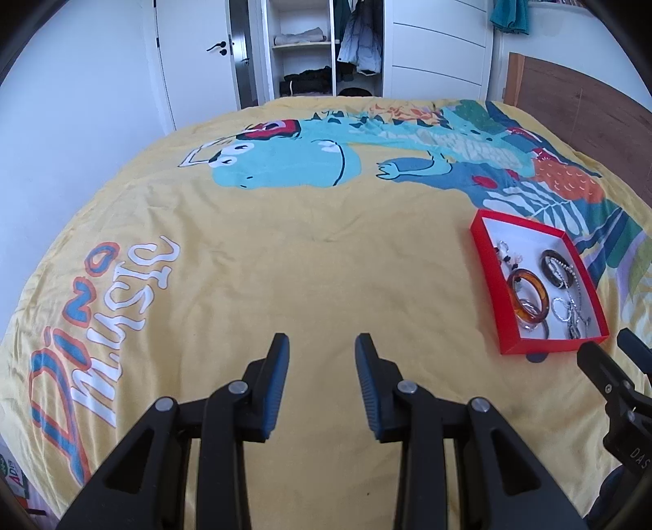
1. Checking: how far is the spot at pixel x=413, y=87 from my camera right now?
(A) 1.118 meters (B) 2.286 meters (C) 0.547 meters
(A)
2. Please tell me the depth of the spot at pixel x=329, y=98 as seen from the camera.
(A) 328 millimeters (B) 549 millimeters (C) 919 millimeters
(C)
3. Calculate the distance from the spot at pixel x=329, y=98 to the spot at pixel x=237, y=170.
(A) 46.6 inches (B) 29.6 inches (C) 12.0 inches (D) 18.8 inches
(B)
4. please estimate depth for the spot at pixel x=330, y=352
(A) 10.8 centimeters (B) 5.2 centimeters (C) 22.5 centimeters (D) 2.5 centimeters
(C)
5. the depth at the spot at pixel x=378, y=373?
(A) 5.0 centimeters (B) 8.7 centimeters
(B)
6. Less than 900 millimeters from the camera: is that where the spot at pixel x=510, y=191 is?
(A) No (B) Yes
(B)
